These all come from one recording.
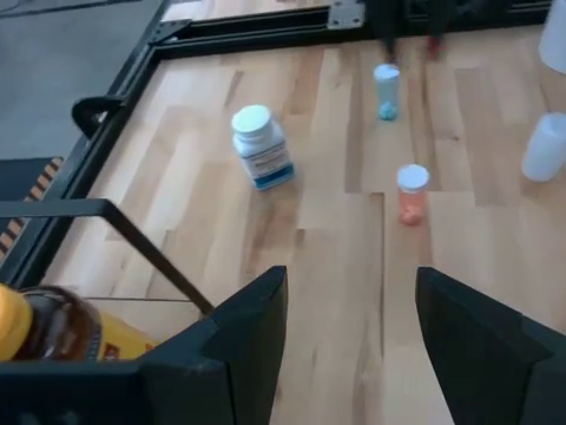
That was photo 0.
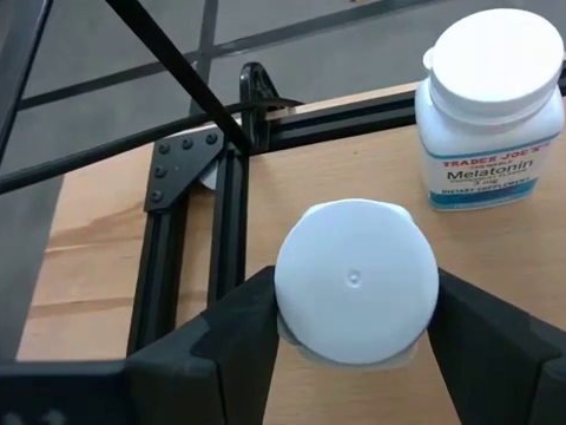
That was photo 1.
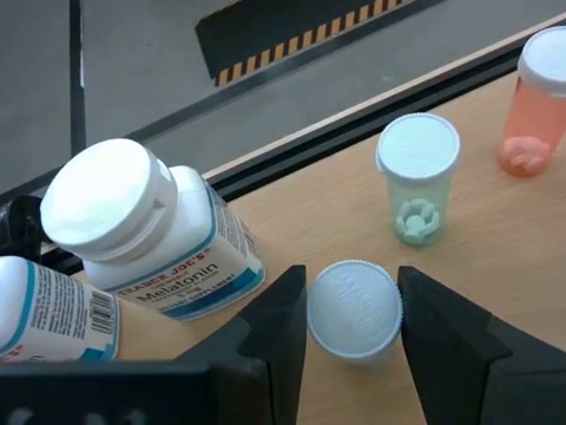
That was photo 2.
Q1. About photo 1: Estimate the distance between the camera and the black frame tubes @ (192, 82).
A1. 18.5 cm.

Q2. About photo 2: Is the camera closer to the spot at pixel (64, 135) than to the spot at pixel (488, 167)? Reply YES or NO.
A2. NO.

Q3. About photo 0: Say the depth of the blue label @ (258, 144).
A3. 37.4 cm or so.

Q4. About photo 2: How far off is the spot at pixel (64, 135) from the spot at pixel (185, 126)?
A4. They're about 58.4 cm apart.

